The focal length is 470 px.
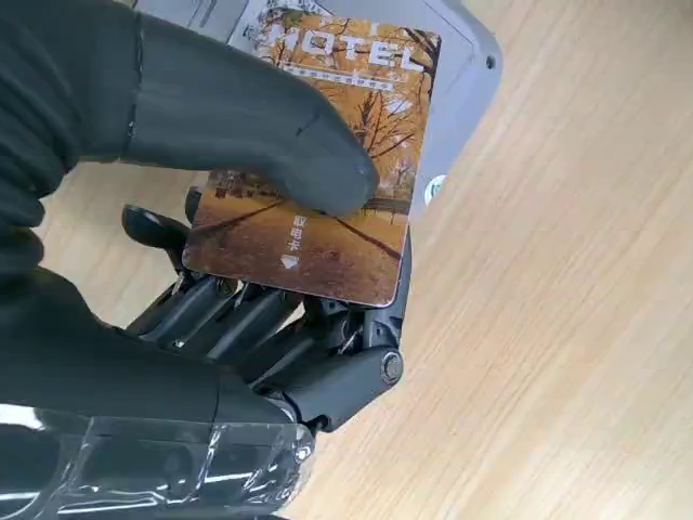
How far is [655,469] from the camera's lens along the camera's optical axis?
329mm

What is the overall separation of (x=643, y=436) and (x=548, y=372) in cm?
11.3

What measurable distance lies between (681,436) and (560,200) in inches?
8.87

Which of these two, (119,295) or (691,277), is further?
(691,277)

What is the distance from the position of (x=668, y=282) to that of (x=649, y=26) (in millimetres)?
148

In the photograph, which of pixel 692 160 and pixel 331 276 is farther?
pixel 692 160

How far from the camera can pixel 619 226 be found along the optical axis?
10.00 inches

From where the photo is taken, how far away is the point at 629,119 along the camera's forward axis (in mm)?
235

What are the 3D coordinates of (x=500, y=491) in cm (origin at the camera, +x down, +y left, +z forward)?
(14.6, -9.7, 28.9)

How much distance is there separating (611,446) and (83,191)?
0.34 meters

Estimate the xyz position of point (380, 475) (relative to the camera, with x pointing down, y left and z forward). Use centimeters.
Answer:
(11.9, -1.9, 25.6)

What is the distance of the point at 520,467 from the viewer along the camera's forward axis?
287 mm

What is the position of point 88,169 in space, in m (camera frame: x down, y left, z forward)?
(-0.033, 0.095, 0.175)

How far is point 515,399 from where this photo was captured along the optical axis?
26.9cm

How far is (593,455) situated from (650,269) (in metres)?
0.13

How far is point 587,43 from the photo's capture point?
216 millimetres

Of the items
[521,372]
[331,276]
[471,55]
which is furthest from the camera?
[521,372]

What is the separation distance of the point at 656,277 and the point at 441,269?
148 mm

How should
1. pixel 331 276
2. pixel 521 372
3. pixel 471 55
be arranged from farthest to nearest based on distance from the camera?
pixel 521 372
pixel 471 55
pixel 331 276

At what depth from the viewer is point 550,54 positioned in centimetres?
21.3

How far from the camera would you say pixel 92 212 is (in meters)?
0.18

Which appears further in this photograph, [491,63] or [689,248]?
[689,248]

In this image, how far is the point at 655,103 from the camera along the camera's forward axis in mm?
236
